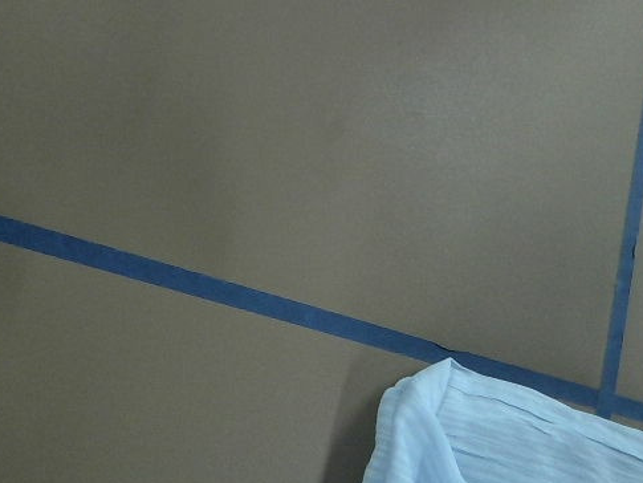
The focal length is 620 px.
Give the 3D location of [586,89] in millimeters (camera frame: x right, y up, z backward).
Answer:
(143, 82, -338)

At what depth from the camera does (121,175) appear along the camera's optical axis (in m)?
0.256

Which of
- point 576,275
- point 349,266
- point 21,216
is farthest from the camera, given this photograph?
point 576,275

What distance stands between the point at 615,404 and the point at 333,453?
0.155 meters

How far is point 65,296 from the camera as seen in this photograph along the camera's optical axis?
0.245 meters

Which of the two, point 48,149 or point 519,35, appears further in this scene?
point 519,35

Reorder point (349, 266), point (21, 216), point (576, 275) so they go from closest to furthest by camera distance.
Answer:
point (21, 216) → point (349, 266) → point (576, 275)

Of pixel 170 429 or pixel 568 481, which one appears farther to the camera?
pixel 568 481

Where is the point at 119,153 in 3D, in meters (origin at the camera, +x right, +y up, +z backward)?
(-0.085, 0.037, -0.257)

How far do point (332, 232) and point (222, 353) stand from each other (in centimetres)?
7.3

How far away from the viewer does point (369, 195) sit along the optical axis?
291 millimetres

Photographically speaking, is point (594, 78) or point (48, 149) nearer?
point (48, 149)

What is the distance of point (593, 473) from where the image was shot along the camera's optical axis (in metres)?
0.305

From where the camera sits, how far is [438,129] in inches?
12.05

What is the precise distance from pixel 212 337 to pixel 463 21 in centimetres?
20.2

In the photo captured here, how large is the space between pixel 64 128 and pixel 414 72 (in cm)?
16.5

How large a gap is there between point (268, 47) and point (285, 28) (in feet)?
0.042

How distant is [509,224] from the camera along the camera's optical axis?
312 millimetres

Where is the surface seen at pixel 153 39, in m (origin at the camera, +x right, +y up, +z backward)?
(-0.074, 0.089, -0.267)

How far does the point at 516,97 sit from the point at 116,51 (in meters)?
0.199

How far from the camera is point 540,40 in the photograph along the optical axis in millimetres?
331

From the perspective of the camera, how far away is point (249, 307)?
267 millimetres

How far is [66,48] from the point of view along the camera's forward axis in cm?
25.5
